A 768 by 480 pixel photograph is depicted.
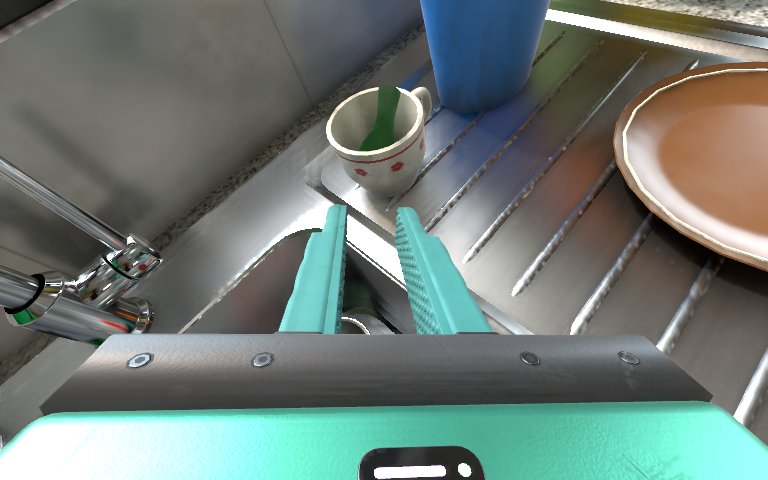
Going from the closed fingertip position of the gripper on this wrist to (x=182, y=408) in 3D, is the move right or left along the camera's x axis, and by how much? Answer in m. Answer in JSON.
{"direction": "left", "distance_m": 0.028}

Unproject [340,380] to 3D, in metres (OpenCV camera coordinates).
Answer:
(-0.009, 0.028, 0.066)

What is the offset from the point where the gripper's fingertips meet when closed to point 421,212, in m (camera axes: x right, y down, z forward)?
(0.042, -0.015, 0.095)

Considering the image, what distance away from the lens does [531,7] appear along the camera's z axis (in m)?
0.271

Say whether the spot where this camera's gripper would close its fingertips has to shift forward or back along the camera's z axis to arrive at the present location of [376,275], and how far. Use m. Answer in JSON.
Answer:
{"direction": "forward", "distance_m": 0.093}

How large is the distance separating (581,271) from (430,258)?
166 millimetres

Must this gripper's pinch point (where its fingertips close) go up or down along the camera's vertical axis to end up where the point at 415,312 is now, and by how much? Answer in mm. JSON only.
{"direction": "down", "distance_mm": 40}

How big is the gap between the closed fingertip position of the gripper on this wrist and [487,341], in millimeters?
137

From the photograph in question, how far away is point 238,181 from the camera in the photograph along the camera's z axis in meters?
0.371

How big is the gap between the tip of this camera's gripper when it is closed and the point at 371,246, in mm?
82

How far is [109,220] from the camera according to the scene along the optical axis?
0.314 meters

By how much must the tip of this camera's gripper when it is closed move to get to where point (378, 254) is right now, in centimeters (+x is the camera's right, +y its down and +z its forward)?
(0.3, 2.3, 7.5)

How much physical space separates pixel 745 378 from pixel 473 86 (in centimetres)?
29.3

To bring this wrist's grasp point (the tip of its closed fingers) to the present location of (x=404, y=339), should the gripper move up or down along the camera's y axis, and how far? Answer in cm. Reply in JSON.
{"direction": "down", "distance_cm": 3.4}

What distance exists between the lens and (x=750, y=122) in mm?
270

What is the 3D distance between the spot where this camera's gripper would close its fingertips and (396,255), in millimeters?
77

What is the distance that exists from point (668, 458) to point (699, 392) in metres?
0.024

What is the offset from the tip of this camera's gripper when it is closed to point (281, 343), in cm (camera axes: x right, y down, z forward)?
(-1.5, 3.3, -13.4)

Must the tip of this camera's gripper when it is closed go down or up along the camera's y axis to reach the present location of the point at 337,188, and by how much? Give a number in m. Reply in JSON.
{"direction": "up", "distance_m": 0.043}

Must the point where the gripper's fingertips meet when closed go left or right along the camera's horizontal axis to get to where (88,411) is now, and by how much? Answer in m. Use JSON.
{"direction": "left", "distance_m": 0.044}
